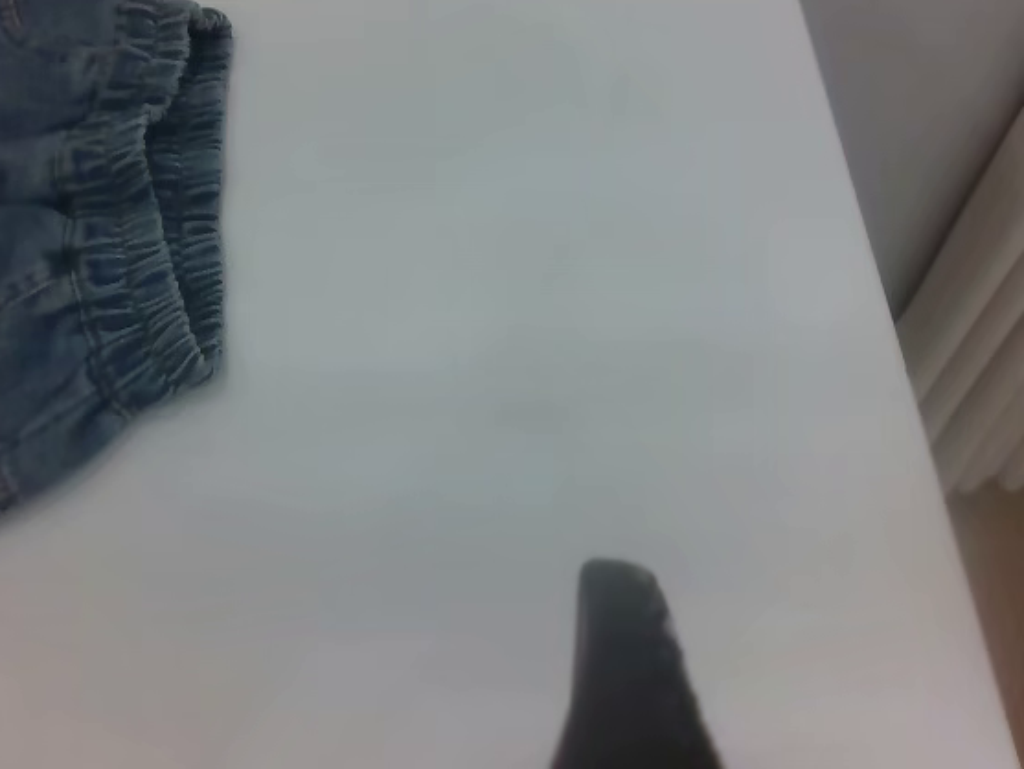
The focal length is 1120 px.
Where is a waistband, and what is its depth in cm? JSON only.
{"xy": [151, 199], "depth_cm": 52.8}
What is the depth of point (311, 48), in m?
0.598
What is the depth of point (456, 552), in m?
0.440
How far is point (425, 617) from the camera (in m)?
0.427
